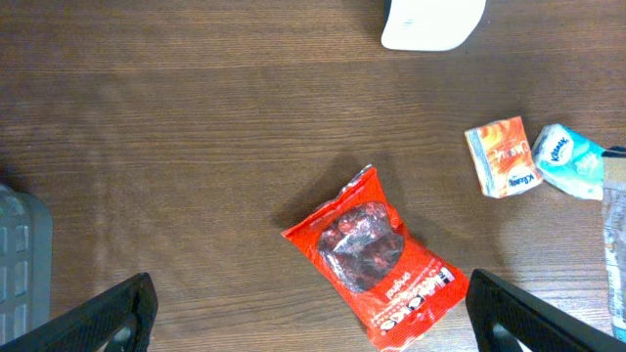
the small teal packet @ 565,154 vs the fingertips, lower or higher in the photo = higher
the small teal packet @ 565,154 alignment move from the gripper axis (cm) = 26 right and 5 down
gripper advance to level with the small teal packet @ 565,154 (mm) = 237
